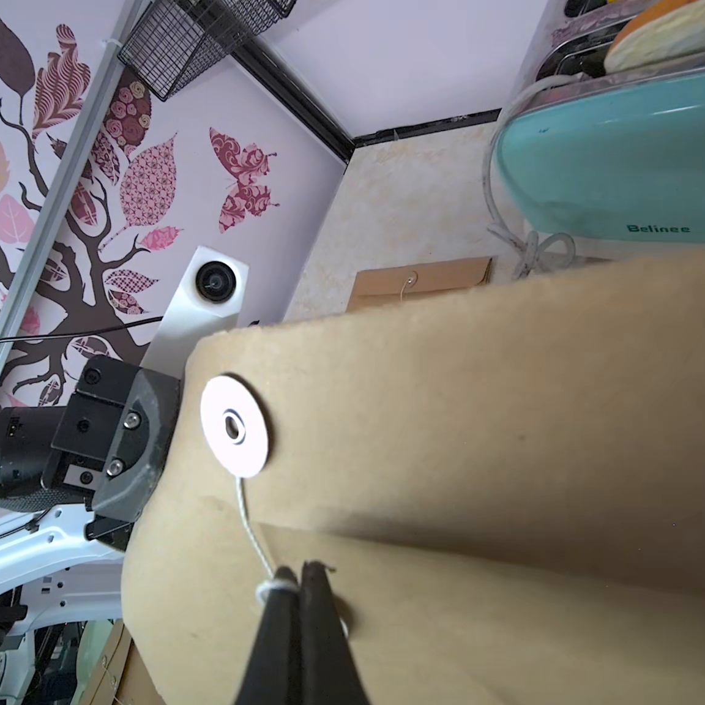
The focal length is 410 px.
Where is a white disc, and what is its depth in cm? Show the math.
Position in the image: (234, 429)
Edges: (216, 377), (252, 476)
Size in pixels = √((252 − 216)² + (476 − 377)²) = 105 px
Real size ≈ 2.7 cm
Distance = focal length × real size / size in pixels = 410 × 2.7 / 105 = 10.5 cm
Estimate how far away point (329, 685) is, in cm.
6.1
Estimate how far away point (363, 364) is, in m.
0.08
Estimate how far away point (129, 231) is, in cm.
72.6
